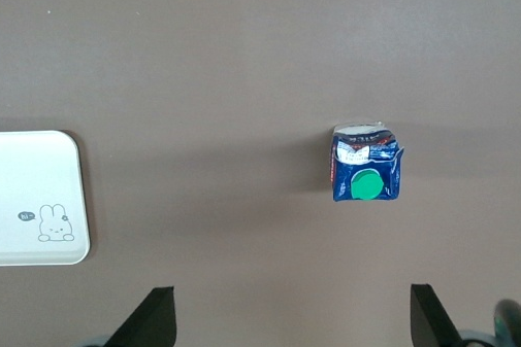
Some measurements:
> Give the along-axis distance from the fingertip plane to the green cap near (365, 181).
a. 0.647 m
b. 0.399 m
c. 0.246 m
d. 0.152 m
c
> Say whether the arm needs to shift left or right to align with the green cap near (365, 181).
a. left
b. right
b
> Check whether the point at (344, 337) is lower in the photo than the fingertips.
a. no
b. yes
b
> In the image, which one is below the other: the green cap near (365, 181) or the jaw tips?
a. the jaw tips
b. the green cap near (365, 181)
a
